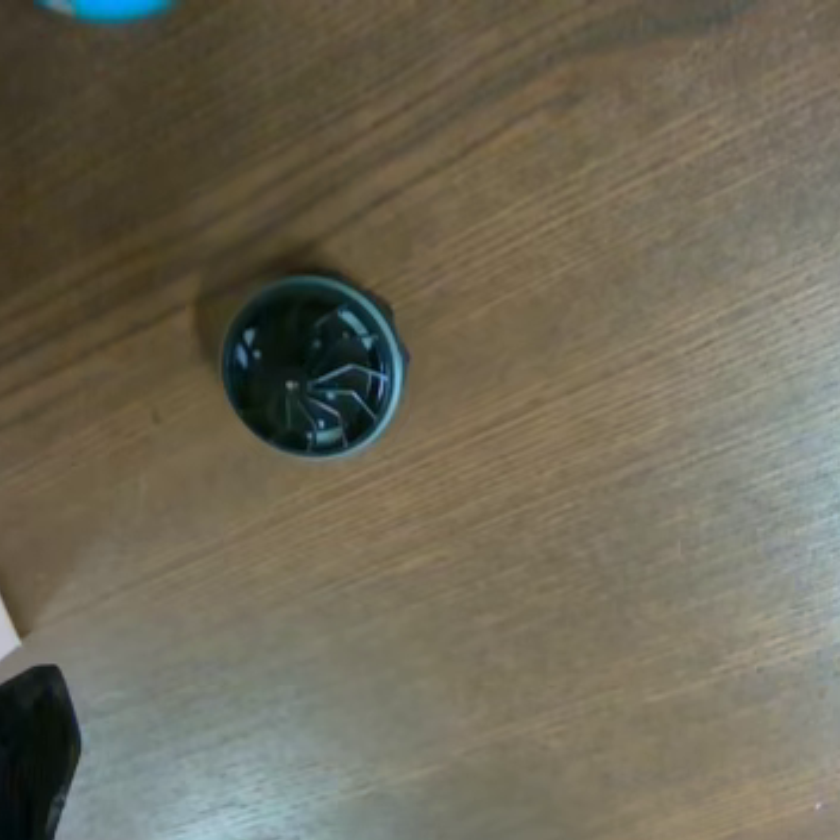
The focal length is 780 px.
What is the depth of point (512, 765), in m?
0.271
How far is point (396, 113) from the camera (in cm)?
21.7
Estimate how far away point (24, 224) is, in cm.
24.1
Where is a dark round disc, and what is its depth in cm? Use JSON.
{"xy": [312, 374], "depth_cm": 21.6}
